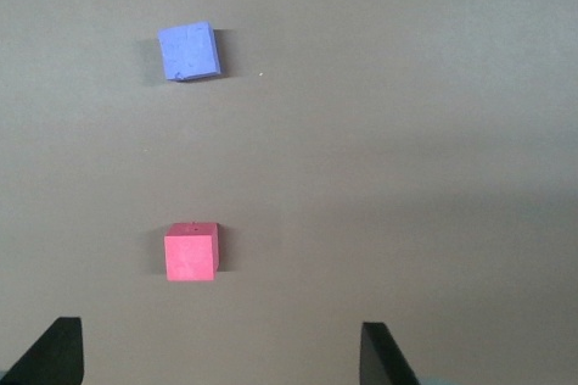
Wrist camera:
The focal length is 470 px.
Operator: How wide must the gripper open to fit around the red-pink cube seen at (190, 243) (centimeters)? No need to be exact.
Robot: approx. 7 centimeters
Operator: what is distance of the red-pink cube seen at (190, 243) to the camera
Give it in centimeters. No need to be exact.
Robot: approx. 59 centimeters
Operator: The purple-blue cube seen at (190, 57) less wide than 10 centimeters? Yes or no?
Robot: yes
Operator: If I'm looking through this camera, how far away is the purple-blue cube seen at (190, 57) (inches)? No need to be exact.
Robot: approx. 22 inches
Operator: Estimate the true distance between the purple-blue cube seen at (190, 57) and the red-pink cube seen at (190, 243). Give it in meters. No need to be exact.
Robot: approx. 0.23 meters
